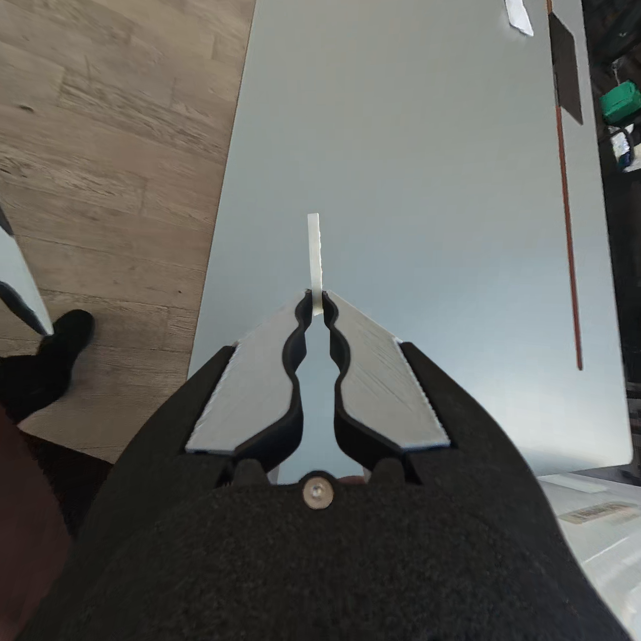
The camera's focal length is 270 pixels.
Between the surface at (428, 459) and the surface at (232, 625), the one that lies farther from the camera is the surface at (428, 459).
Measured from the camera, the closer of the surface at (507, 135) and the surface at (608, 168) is the surface at (507, 135).
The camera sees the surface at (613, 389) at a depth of 49.3 cm.
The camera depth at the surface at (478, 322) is 34.9 cm.
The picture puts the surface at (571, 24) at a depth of 63.4 cm.
